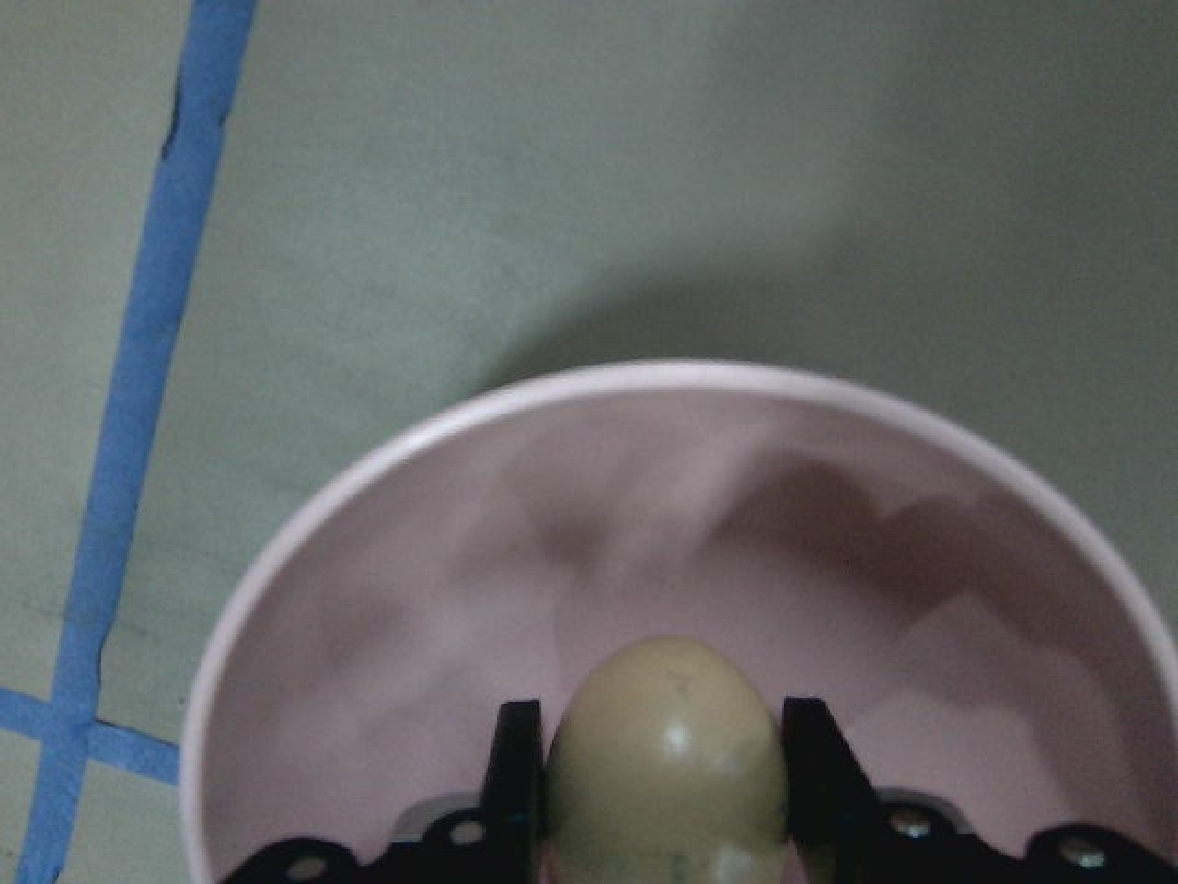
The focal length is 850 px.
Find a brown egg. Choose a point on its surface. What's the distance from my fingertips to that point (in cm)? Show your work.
Where the fingertips would meet: at (659, 750), depth: about 16.0 cm
Brown egg: at (669, 756), depth: about 13.3 cm
Forward = object depth - fingertip depth = 13.3 - 16.0 = -2.7 cm
Right of the fingertips: about -0.1 cm
Down from the fingertips: about -0.9 cm
Straight-line distance = sqrt(forward^2 + right^2 + down^2) = sqrt((-2.7)^2 + (-0.1)^2 + (-0.9)^2) = 2.8 cm
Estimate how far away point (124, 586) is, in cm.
16.9
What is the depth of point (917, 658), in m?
0.149
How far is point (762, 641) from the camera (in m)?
0.157
